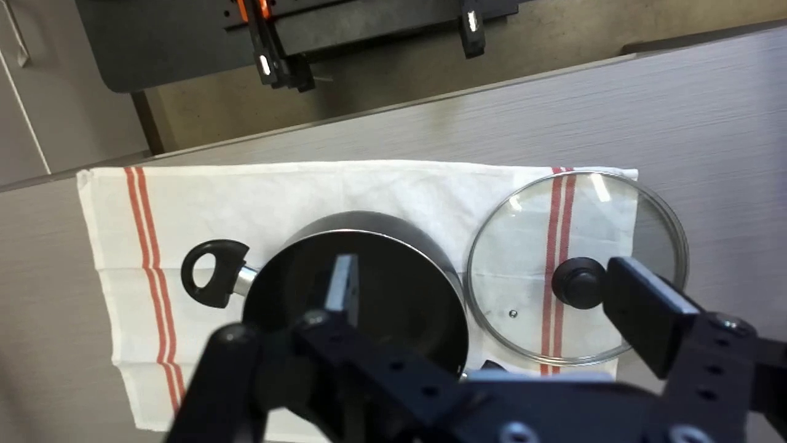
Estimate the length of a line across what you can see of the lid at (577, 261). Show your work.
True size ~ 25.0 cm
Opposite edges: (503, 344), (644, 187)
Apparent size = sqrt((644 - 503)**2 + (344 - 187)**2) = 211 px
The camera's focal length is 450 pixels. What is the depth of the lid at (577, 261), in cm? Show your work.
Distance = focal length * true size / apparent size = 450 * 25.0 / 211 = 53.3 cm
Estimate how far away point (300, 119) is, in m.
1.476
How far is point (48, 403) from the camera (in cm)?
71.2
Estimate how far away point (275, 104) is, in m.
1.474
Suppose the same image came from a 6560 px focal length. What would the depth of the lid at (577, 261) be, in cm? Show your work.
Distance = focal length * true size / apparent size = 6560 * 25.0 / 211 = 777.3 cm
